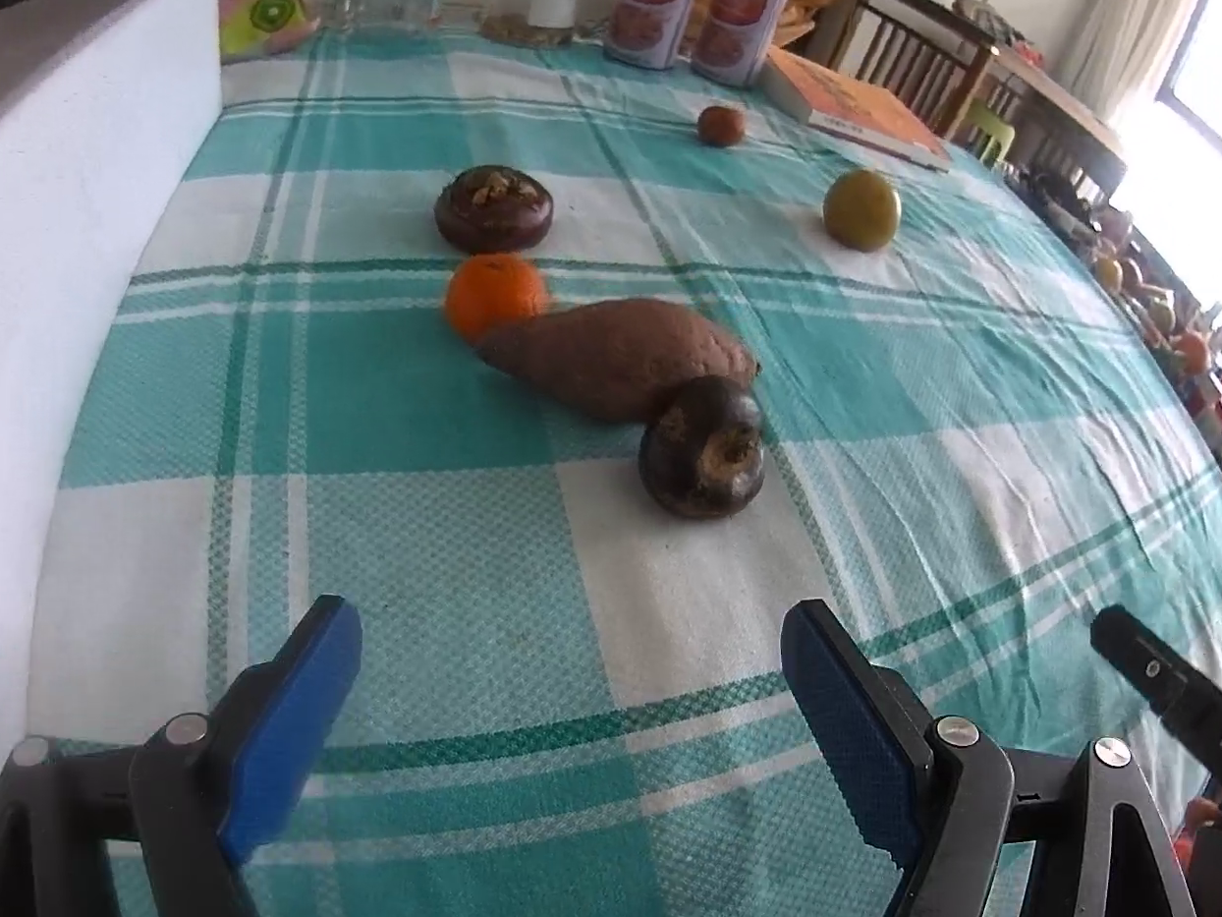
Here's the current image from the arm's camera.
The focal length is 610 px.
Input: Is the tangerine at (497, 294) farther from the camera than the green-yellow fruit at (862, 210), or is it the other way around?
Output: green-yellow fruit
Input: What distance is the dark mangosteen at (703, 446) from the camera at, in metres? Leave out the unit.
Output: 0.167
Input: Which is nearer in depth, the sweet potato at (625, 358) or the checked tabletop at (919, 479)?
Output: sweet potato
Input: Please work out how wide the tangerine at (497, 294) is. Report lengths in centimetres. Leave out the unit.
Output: 3.5
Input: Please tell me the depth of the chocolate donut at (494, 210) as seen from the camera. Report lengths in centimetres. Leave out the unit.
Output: 22.5
